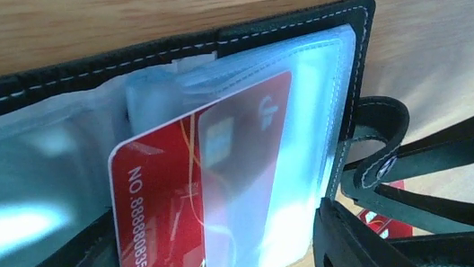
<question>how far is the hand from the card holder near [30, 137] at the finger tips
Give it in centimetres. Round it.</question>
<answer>5 cm.</answer>
